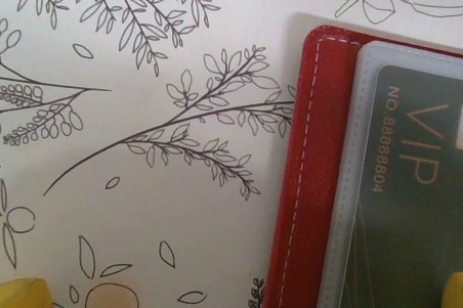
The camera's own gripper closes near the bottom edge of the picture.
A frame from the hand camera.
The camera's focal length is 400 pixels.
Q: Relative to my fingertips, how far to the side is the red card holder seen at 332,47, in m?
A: right 0.020 m
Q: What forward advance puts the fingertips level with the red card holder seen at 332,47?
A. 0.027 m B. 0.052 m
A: A.
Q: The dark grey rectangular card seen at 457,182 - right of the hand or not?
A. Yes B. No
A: A.
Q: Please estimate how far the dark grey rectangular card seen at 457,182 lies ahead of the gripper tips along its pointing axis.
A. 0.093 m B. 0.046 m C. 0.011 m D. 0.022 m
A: C.
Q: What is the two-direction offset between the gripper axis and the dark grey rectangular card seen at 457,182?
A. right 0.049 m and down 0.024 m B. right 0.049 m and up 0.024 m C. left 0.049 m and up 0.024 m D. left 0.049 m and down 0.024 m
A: B.
